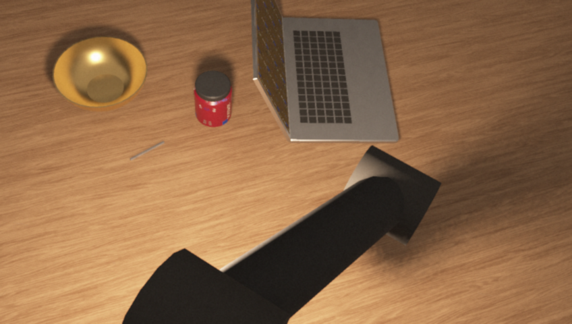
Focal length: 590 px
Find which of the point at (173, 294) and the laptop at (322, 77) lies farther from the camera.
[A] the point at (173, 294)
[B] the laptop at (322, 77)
B
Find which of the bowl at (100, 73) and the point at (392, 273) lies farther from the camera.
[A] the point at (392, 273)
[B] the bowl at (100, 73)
B
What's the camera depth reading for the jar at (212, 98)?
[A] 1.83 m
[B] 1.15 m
B
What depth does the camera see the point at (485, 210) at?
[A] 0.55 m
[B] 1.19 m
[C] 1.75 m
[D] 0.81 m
B
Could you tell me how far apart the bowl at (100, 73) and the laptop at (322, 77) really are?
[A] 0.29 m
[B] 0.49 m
B
